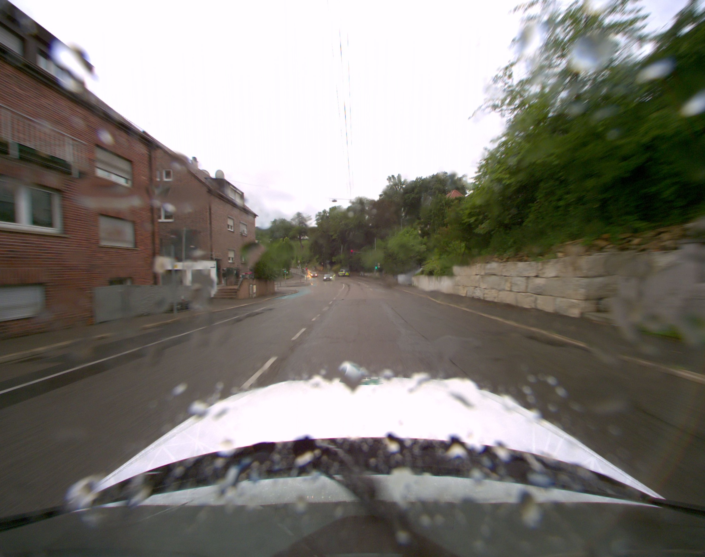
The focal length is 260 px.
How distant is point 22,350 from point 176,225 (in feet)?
53.5

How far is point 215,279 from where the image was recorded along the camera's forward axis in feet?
66.4

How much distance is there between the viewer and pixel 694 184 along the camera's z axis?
25.4 feet

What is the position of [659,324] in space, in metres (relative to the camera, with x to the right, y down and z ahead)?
(6.81, 1.06, 5.94)

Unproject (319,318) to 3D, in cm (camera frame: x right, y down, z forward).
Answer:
(-145, 155, 1002)

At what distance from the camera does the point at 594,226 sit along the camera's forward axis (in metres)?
9.37

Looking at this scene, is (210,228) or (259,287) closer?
(210,228)

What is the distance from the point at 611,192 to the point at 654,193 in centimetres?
104

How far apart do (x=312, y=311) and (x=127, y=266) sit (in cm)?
902

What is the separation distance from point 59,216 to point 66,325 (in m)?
3.25

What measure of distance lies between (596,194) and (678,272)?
15.8 feet

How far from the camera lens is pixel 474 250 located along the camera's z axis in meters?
18.2

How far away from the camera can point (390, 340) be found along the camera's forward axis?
6336 millimetres

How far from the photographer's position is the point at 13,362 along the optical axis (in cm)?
539

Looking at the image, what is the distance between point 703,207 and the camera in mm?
7222

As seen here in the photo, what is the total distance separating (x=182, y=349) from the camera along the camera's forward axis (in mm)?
5999

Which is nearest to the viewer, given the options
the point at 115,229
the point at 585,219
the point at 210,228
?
the point at 585,219

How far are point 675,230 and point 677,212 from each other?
1233 millimetres

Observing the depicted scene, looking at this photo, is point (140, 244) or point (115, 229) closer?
point (115, 229)

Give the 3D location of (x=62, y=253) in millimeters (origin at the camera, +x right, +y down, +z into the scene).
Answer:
(-8837, -697, 7912)

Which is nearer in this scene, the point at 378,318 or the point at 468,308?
the point at 378,318

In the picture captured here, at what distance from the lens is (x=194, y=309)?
13.4m

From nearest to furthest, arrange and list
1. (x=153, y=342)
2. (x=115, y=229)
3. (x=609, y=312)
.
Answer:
(x=153, y=342), (x=609, y=312), (x=115, y=229)
